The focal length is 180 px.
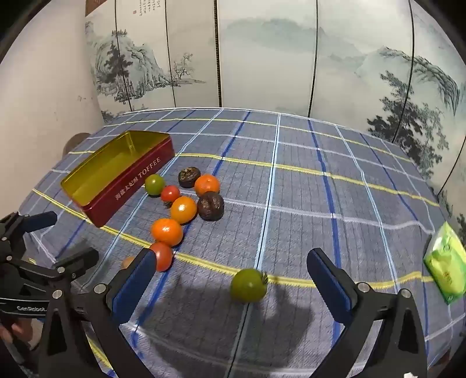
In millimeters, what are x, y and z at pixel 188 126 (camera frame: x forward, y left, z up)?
(494, 129, 212)

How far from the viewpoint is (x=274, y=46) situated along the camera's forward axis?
2.017 ft

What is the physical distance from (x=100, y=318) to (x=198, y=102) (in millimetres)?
1189

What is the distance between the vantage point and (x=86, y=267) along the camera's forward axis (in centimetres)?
11.0

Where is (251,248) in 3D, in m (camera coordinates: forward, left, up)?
(0.218, -0.025, -0.063)

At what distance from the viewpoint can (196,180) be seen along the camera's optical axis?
0.887 feet

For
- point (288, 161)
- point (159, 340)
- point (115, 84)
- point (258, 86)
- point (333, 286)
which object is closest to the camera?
point (333, 286)

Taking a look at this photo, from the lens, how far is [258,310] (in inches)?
6.33

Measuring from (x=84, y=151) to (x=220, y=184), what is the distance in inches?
21.39

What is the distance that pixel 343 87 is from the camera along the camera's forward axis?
0.618 meters

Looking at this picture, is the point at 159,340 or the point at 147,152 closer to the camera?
the point at 159,340

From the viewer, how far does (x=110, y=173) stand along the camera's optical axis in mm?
345

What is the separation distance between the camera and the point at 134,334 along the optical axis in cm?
13.3

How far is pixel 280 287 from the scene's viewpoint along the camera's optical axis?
0.587 feet

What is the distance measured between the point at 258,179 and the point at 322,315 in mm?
236

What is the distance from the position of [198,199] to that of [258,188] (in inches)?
3.88

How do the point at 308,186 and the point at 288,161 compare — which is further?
the point at 288,161
